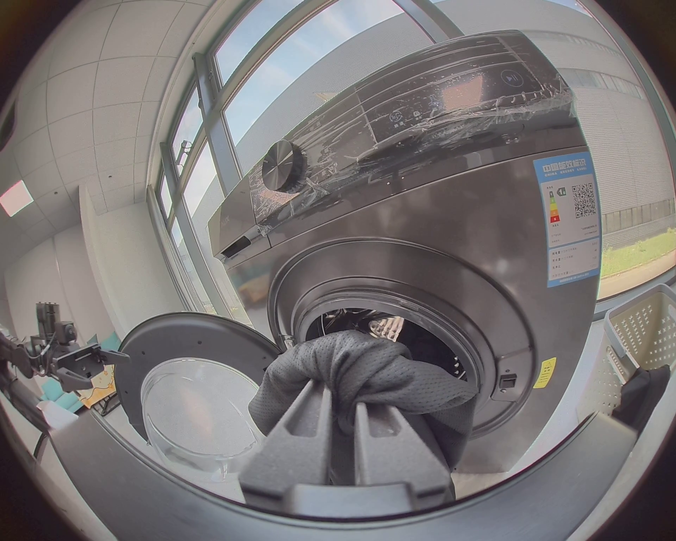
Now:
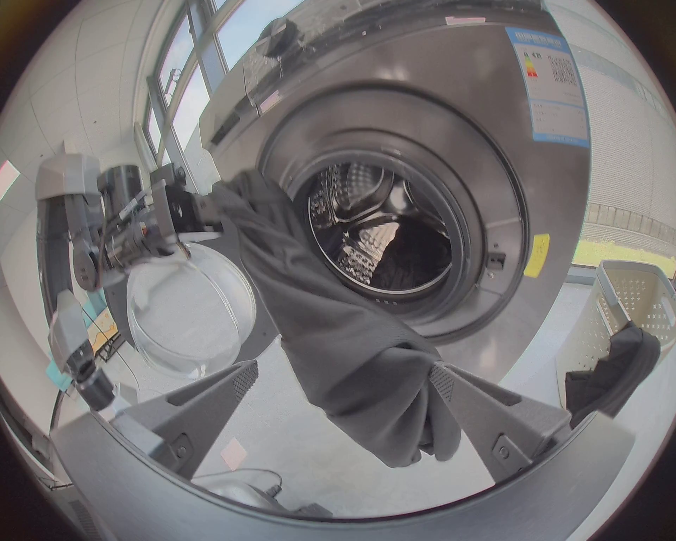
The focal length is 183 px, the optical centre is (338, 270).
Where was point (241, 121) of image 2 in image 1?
[252, 245]
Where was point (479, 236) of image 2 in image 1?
[492, 364]
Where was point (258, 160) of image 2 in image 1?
[271, 285]
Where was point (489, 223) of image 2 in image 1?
[501, 355]
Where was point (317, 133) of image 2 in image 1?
[330, 275]
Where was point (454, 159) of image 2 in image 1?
[468, 309]
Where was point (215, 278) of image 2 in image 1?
[231, 393]
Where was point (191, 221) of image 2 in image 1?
moved
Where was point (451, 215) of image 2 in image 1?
[465, 353]
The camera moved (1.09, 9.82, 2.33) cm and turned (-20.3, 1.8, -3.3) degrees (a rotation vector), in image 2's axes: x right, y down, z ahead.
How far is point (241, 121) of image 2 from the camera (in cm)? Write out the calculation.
In image 1: (252, 245)
Lens distortion: too large to triangulate
Estimated depth ~ 22.4 cm
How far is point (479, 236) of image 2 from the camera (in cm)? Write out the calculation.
In image 1: (492, 364)
Lens distortion: too large to triangulate
Estimated depth ~ 17.7 cm
